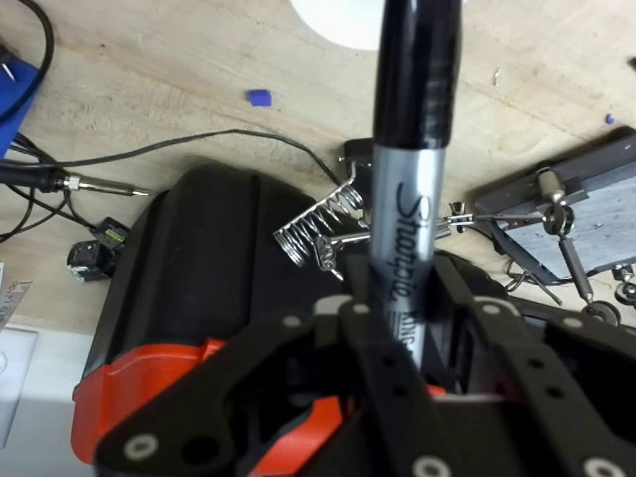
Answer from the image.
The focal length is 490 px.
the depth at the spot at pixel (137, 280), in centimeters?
38.7 centimeters

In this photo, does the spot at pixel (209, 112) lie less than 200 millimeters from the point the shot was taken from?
no

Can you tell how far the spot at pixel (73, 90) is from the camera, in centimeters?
35.0 centimeters

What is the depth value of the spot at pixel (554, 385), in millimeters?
92 millimeters

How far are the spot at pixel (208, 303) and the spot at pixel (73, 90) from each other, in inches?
7.3 inches

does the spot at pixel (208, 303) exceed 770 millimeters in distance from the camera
no

